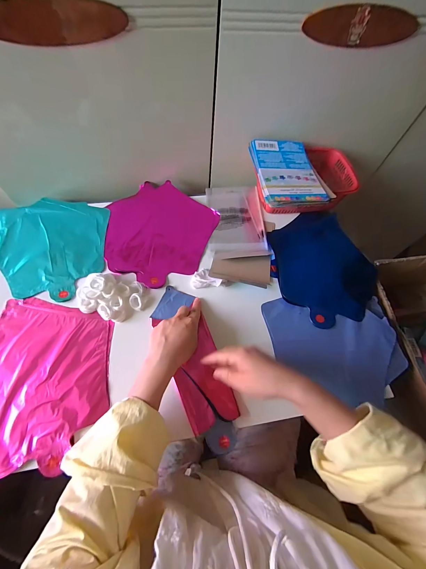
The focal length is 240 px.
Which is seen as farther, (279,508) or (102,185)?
(102,185)

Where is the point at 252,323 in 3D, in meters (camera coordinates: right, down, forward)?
(0.073, 0.071, 0.450)

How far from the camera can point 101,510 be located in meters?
0.25

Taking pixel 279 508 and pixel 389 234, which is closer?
pixel 279 508

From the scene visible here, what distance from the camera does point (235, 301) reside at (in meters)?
0.47

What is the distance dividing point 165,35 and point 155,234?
471mm

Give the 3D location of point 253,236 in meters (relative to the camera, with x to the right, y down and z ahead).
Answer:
(0.088, -0.103, 0.532)

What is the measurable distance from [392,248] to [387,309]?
0.89 m

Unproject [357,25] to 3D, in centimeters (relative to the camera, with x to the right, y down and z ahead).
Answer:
(23.3, -41.6, 39.5)

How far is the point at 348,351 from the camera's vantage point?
439 mm

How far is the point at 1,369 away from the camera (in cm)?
38.7

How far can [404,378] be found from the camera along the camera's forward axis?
48.6 cm

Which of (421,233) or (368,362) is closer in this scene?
(368,362)

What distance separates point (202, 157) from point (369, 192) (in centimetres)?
90.9

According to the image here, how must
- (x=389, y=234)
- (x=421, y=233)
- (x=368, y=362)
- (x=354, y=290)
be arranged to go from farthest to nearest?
(x=389, y=234)
(x=421, y=233)
(x=354, y=290)
(x=368, y=362)

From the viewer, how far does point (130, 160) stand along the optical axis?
65.5 cm

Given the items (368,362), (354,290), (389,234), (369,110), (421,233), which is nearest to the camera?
(368,362)

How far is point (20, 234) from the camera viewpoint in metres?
0.51

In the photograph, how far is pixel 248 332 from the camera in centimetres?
44.3

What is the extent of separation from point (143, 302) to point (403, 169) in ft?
3.87

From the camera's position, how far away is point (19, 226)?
0.52 metres

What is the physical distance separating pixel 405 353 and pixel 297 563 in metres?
0.41

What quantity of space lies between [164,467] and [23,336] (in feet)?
1.10
